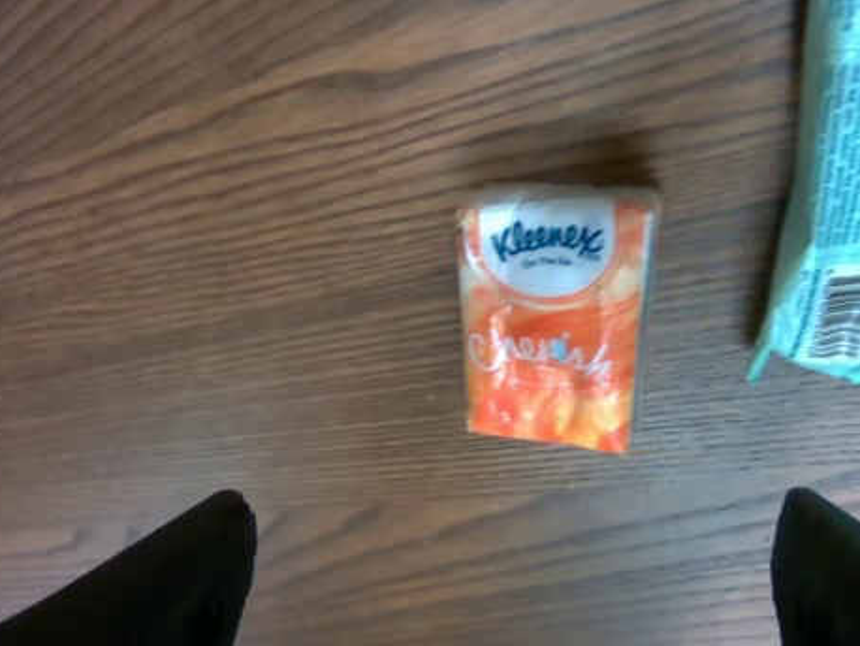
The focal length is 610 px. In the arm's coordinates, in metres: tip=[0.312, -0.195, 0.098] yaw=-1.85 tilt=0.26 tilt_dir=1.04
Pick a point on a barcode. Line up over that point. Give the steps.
Barcode: pixel (847, 294)
Where the gripper would land: (569, 331)
Error right in the picture ≈ 0.066 m
Error up in the picture ≈ 0.016 m
Picture right, in the arm's axes = (cos(yaw), sin(yaw)) = (cos(-1.85), sin(-1.85)) = (-0.276, -0.961)
Picture up, in the arm's axes = (-sin(yaw), cos(yaw)) = (0.961, -0.276)
Move = error right × picture right + error up × picture up = 0.066 × (-0.276, -0.961) + 0.016 × (0.961, -0.276) = (-0.003, -0.068) m
Target = tip + move = (0.312, -0.195) + (-0.003, -0.068) = (0.309, -0.263) m
Length of the move = √((-0.003)² + (-0.068)²) = 0.068 m
Lined up already (within 0.02 m)? 0.068 ≥ 0.02, so no
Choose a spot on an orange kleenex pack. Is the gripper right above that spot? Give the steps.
Orange kleenex pack: pixel (556, 257)
Where the gripper would land: (569, 331)
Error right in the picture ≈ -0.005 m
Error up in the picture ≈ 0.020 m
Picture right, in the arm's axes = (cos(yaw), sin(yaw)) = (cos(-1.85), sin(-1.85)) = (-0.276, -0.961)
Picture up, in the arm's axes = (-sin(yaw), cos(yaw)) = (0.961, -0.276)
Move = error right × picture right + error up × picture up = -0.005 × (-0.276, -0.961) + 0.020 × (0.961, -0.276) = (0.021, -0.001) m
Target = tip + move = (0.312, -0.195) + (0.021, -0.001) = (0.333, -0.196) m
Length of the move = √(0.021² + (-0.001)²) = 0.021 m
Lined up (within 0.02 m)? 0.021 ≥ 0.02, so no
